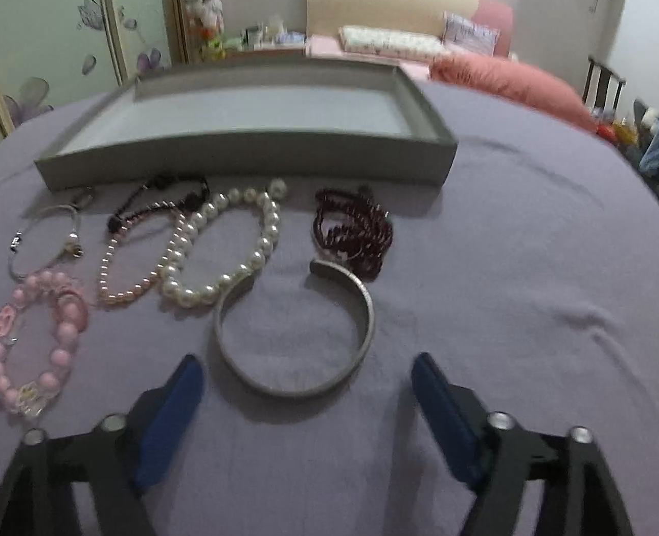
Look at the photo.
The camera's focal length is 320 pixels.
Give me the range from the camera to the spot at pixel <350, 52>. Report lengths in metres. Answer: That's 1.428 m.
The spot at pixel <66, 250> is it farther from camera than the spot at pixel <80, 361>? (Y/N) Answer: Y
Looking at this photo, what's the depth of the spot at pixel <276, 393>? Report lengths in metres. Answer: Looks like 0.108 m.
